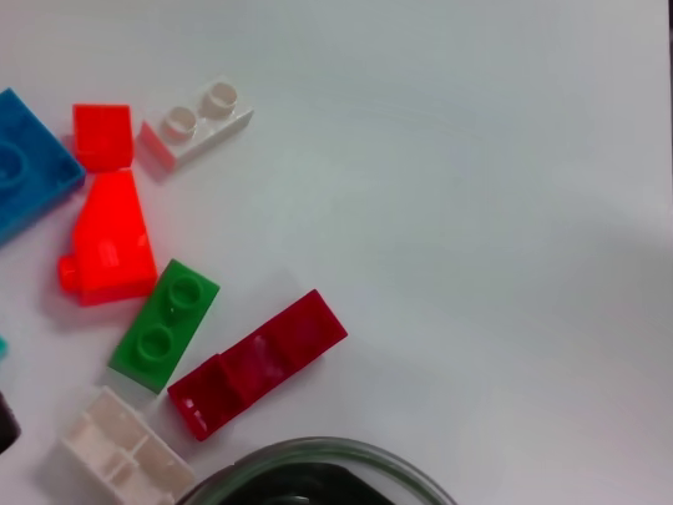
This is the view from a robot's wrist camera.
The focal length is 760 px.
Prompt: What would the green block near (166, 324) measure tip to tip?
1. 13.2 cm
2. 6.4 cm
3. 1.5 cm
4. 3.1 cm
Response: 4. 3.1 cm

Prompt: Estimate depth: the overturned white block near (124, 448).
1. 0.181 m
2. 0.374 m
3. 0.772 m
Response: 1. 0.181 m

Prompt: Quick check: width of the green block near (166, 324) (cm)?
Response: 1.5 cm

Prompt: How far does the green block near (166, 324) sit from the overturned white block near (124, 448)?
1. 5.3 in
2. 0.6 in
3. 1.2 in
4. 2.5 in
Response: 3. 1.2 in

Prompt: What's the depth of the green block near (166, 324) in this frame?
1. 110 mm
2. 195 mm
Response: 2. 195 mm

